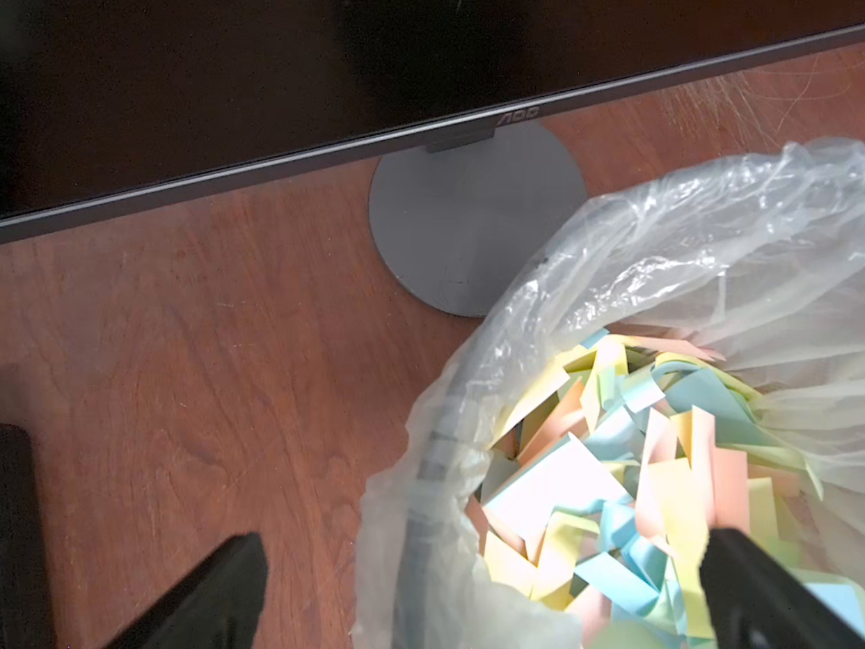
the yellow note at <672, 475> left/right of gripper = right
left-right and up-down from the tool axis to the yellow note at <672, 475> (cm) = 8.7 right, 9.4 down
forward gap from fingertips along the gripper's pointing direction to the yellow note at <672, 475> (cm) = 9.7
